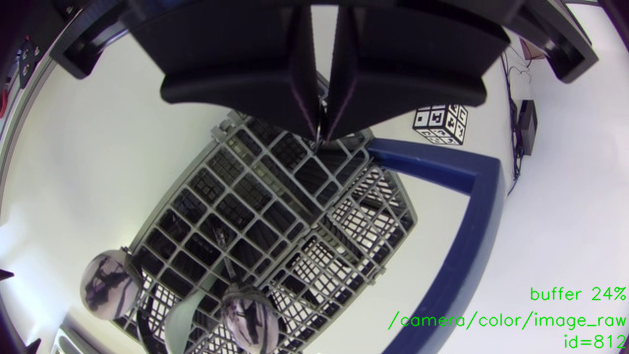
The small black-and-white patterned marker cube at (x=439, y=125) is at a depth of 10.4 inches.
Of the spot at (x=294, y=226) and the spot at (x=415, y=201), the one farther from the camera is the spot at (x=415, y=201).
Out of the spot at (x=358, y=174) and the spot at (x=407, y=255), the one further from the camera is the spot at (x=407, y=255).
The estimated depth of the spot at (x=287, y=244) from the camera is 5.0 inches.
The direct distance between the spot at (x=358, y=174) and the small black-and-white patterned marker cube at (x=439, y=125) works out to 8.0 inches.
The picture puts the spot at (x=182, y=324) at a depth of 3.4 inches.
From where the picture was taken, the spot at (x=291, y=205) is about 5.0 inches away.
